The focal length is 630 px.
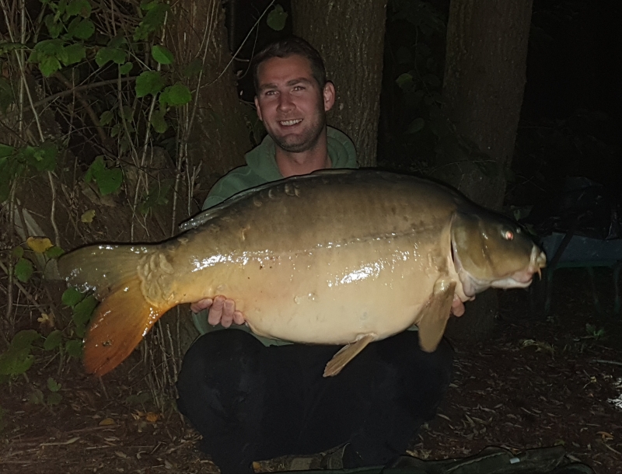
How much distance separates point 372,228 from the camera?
65.5 inches

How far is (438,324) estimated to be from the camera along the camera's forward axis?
5.41ft

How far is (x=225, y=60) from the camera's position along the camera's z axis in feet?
7.54

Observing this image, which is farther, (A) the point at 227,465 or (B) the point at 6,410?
(B) the point at 6,410

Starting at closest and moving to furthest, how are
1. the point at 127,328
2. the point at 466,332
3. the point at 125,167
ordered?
the point at 127,328, the point at 125,167, the point at 466,332

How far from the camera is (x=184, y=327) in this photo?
2.37 m

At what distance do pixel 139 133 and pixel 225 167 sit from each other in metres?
0.50

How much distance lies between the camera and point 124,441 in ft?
7.58

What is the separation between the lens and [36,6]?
2.60m

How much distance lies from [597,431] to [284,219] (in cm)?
169

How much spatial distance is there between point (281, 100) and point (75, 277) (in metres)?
0.87

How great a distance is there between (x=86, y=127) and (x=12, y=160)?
0.41m

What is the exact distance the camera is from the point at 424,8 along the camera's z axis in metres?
3.55

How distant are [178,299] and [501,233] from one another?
2.88 ft

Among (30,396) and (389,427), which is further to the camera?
(30,396)

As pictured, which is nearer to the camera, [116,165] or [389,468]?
[389,468]

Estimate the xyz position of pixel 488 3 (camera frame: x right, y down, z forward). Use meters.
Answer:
(0.82, -1.07, 2.89)

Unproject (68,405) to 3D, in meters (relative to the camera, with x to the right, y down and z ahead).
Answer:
(-0.96, 0.66, 2.48)

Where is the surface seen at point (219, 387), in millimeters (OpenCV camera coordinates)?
(-257, 423, 1766)

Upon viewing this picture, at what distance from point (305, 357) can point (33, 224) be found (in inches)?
46.5

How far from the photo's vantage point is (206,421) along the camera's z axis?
1773 millimetres

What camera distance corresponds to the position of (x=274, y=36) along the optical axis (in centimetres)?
515

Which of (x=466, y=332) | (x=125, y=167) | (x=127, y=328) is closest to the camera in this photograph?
(x=127, y=328)
